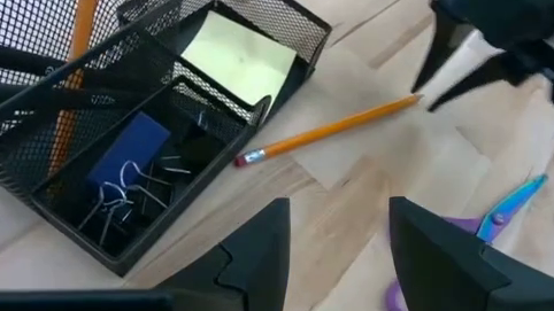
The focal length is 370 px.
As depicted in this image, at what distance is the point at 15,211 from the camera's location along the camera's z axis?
20.8 cm

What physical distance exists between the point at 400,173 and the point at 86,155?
0.695 feet

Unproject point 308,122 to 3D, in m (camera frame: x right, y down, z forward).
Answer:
(0.025, -0.026, 0.285)

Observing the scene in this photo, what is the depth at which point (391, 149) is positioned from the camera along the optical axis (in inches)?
11.52

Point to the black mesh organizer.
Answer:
[108, 111]

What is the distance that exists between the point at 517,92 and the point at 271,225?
1.295 ft

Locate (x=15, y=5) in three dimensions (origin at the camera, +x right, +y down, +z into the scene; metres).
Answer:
(-0.114, -0.066, 0.170)

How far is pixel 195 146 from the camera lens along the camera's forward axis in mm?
218

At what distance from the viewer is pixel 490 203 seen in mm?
290

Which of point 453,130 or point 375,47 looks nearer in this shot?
point 453,130

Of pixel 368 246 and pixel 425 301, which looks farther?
pixel 368 246

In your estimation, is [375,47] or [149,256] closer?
[149,256]

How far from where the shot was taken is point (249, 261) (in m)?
0.069

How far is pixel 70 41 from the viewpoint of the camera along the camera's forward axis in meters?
0.192

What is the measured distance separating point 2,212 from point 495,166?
0.354 meters

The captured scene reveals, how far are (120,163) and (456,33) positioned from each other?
0.245 meters

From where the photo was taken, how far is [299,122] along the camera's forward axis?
0.283m

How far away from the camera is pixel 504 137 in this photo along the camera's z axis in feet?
1.095
